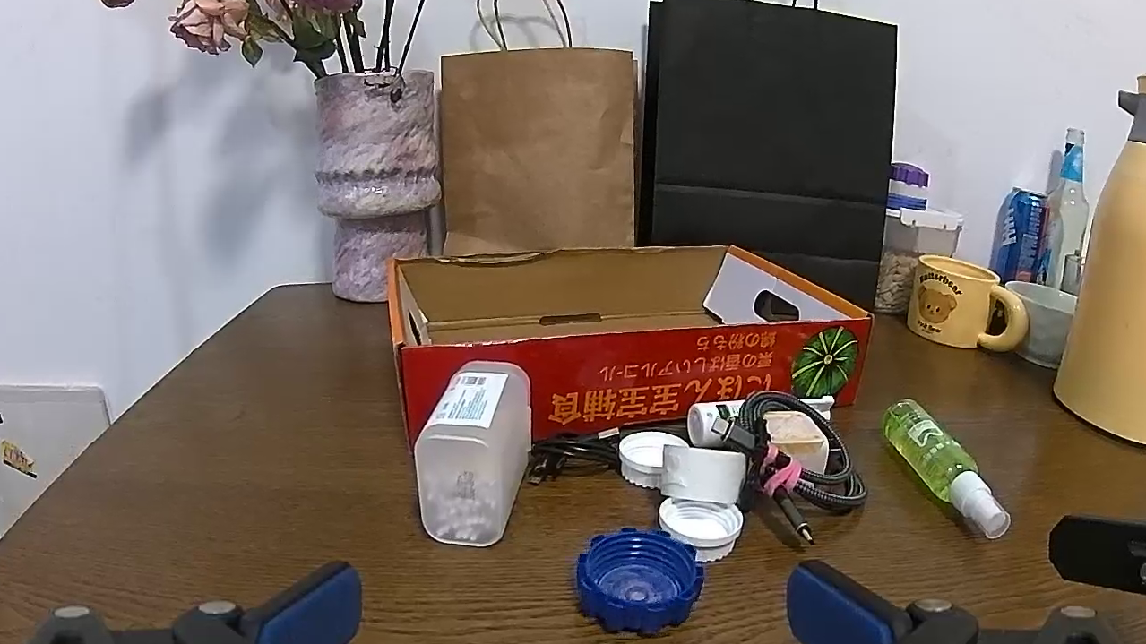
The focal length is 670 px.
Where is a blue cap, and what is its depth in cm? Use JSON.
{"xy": [636, 581], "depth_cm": 28.1}
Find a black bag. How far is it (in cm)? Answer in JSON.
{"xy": [766, 153], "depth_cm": 62.1}
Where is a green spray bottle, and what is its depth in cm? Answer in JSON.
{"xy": [940, 460], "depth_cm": 35.7}
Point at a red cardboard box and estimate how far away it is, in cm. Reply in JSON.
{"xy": [616, 335], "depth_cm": 39.6}
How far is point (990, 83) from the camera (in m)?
0.678
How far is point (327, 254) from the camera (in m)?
0.766
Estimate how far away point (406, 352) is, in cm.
36.7
